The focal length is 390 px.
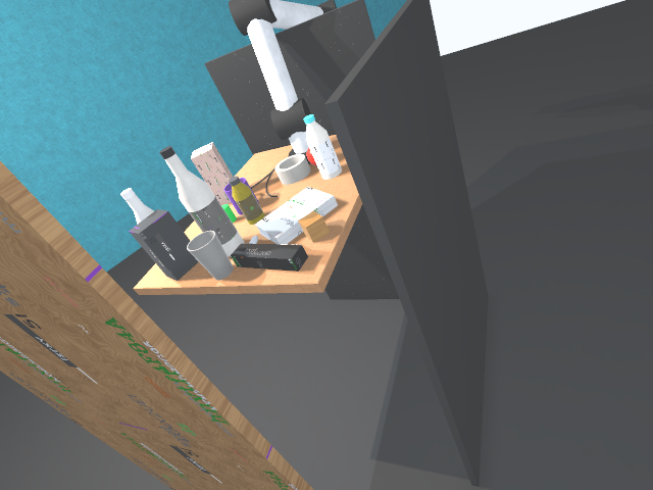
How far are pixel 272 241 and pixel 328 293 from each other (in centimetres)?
112.0

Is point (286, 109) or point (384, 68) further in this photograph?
point (286, 109)

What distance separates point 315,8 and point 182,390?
1.275 metres

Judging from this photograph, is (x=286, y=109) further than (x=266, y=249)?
Yes

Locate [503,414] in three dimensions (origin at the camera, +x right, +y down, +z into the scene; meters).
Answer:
(0.604, 0.580, 1.320)

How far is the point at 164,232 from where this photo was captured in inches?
38.31

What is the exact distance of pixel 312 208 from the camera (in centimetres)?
97.8

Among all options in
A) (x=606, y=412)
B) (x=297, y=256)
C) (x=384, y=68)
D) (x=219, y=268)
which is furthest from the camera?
(x=606, y=412)

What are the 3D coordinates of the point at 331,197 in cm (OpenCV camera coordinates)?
(1.2, -12.1, 98.8)

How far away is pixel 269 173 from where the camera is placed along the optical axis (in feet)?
4.434

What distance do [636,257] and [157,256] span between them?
1.810 metres

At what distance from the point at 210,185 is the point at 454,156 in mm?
786

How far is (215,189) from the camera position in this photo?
1.253 meters

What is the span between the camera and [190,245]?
91.6cm

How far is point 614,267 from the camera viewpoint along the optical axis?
159.4cm

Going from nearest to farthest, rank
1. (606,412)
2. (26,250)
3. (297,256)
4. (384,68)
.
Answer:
(26,250) → (384,68) → (297,256) → (606,412)

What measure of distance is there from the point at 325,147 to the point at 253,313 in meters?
1.403

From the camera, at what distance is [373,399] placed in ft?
5.068

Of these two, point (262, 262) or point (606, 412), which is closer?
point (262, 262)

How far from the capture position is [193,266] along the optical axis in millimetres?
1044

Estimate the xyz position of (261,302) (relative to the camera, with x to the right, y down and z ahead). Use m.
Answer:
(-0.385, 0.343, 2.300)

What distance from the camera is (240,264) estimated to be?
94.3cm

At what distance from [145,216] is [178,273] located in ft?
0.570
